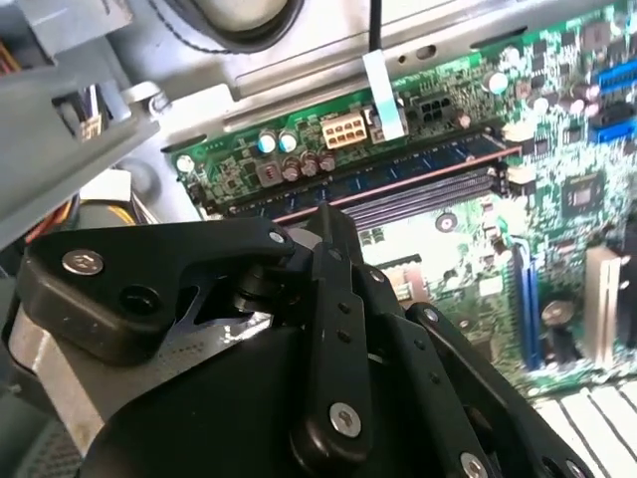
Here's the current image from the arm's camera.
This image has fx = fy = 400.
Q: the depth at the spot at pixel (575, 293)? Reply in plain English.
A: In camera coordinates, the spot at pixel (575, 293) has a depth of 9.3 in.
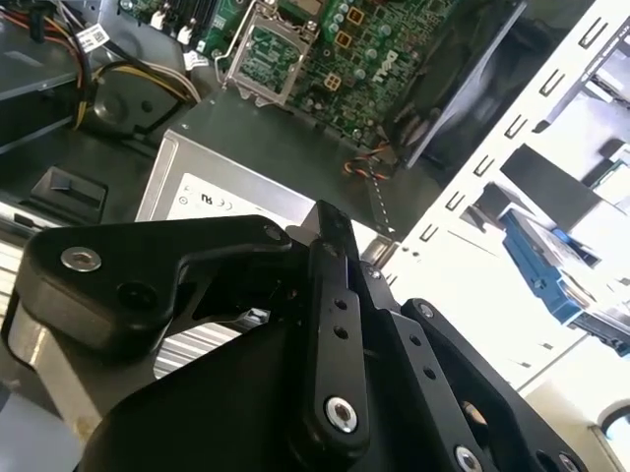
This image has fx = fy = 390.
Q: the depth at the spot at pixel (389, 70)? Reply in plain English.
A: In camera coordinates, the spot at pixel (389, 70) has a depth of 12.4 in.
